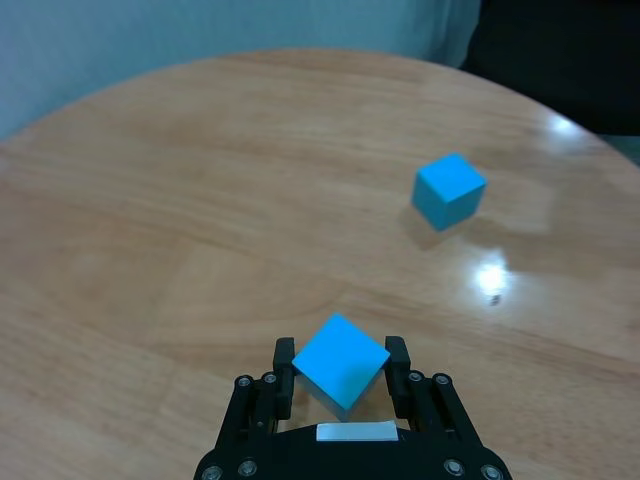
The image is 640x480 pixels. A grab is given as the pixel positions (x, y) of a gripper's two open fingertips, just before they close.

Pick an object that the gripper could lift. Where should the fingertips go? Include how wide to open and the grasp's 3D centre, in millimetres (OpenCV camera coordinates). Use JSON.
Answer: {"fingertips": [[407, 176], [478, 233]], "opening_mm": 61, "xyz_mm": [81, -26, 251]}

